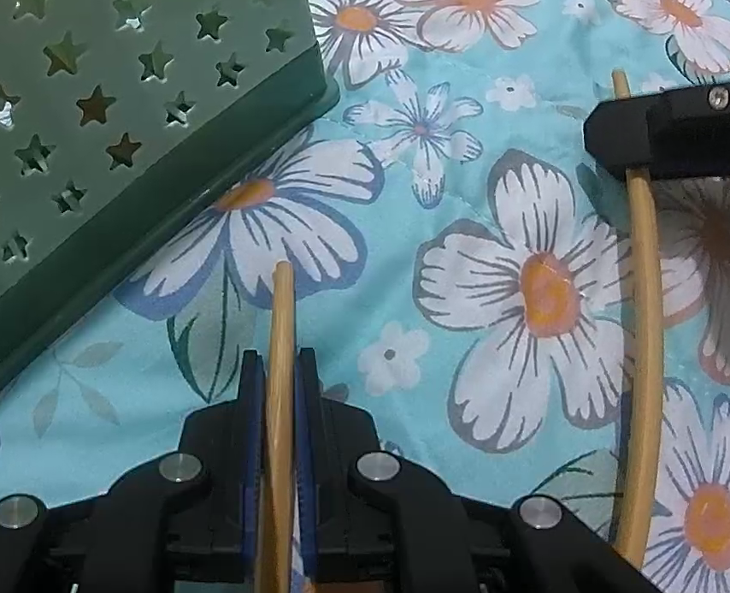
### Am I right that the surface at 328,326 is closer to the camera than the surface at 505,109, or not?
Yes.

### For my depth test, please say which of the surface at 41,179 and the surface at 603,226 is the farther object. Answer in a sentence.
The surface at 603,226 is the more distant one.

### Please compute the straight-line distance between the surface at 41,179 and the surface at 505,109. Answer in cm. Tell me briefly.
About 13.3 cm, straight-line.

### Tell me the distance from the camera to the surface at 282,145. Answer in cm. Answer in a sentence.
It's 15.1 cm away.

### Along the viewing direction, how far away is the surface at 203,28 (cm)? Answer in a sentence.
It's about 11.5 cm away.

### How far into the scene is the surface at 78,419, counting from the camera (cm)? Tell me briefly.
11.3 cm from the camera.

